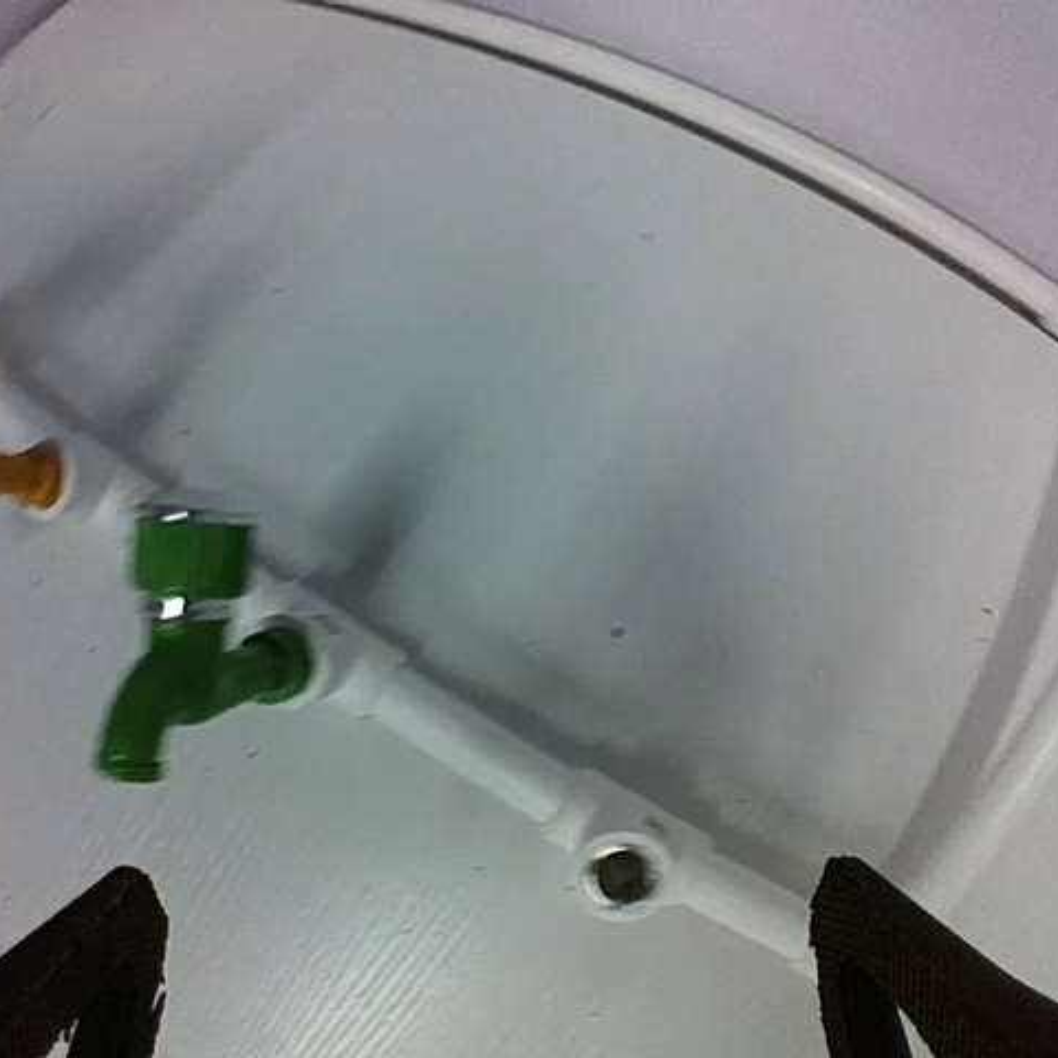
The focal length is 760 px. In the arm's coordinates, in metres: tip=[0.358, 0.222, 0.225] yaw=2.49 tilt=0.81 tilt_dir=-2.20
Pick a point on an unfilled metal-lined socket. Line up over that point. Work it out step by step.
Unfilled metal-lined socket: at (622, 873)
Spot straight below the gripper: (510, 831)
Error right in the picture ≈ 0.040 m
Error up in the picture ≈ -0.015 m
Picture right, in the arm's axes = (cos(yaw), sin(yaw)) = (cos(2.49), sin(2.49)) = (-0.795, 0.606)
Picture up, in the arm's axes = (-sin(yaw), cos(yaw)) = (-0.606, -0.795)
Move = error right * picture right + error up * picture up = 0.040 * (-0.795, 0.606) + (-0.015) * (-0.606, -0.795) = (-0.023, 0.036) m
Target = tip + move = (0.358, 0.222) + (-0.023, 0.036) = (0.335, 0.258) m
Length of the move = sqrt((-0.023)^2 + 0.036^2) = 0.043 m
Already lined up (within 0.02 m)? 0.043 >= 0.02, so no
